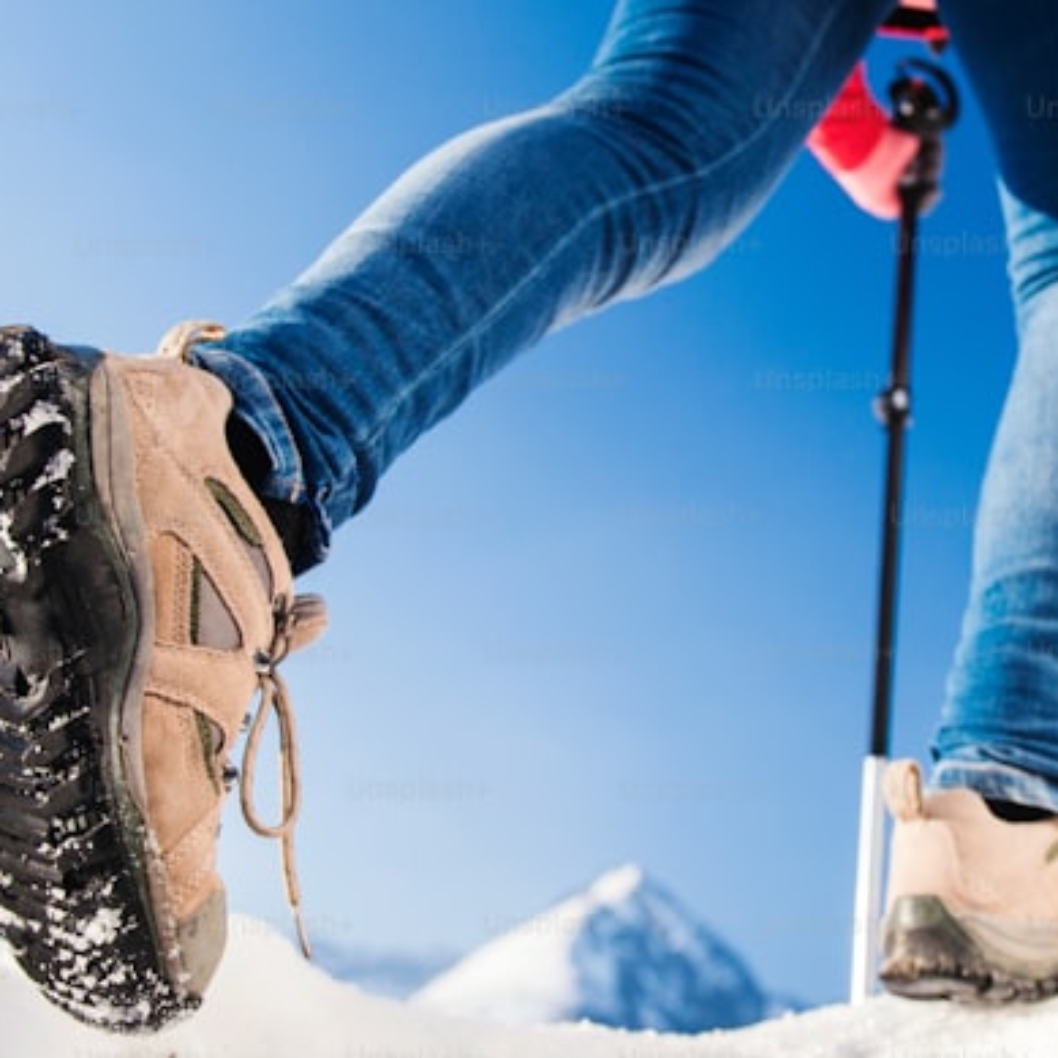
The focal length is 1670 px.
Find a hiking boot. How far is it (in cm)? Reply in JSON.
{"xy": [107, 662], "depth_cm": 70.5}
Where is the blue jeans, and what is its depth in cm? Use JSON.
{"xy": [743, 74], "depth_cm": 106.8}
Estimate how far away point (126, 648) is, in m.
0.709
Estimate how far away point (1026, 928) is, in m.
1.086
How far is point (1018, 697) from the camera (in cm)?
110.5
